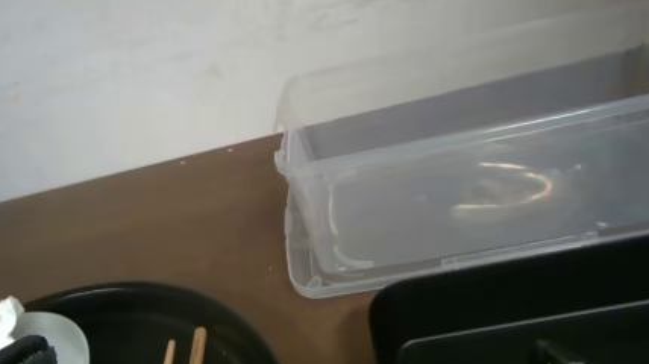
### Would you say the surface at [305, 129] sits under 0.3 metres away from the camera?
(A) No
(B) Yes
A

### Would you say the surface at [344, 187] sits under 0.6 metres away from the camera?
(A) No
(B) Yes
B

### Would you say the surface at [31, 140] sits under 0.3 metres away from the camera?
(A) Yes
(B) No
B

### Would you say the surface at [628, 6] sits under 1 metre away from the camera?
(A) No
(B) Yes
B

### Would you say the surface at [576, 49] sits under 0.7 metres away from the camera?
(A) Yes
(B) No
A

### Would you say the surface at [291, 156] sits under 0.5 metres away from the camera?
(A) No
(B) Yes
B

